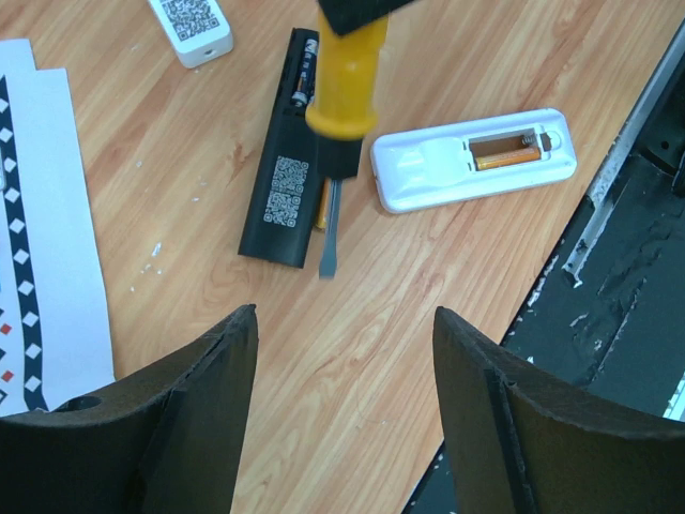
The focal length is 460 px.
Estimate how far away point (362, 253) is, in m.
0.292
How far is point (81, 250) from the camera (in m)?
0.269
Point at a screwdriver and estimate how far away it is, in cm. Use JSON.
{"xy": [346, 86], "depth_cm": 11.8}
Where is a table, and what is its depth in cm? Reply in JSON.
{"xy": [391, 352], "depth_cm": 28.8}
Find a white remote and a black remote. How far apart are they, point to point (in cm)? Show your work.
White remote: at (471, 159), depth ≈ 28.7 cm
Black remote: at (291, 171), depth ≈ 27.6 cm
Gap across the image ≈ 11.1 cm
Depth gap = 28.7 - 27.6 = 1.1 cm
Total distance = sqrt(gap across the image^2 + depth gap^2) = sqrt(11.1^2 + 1.1^2) = 11.2 cm
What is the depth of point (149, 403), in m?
0.073
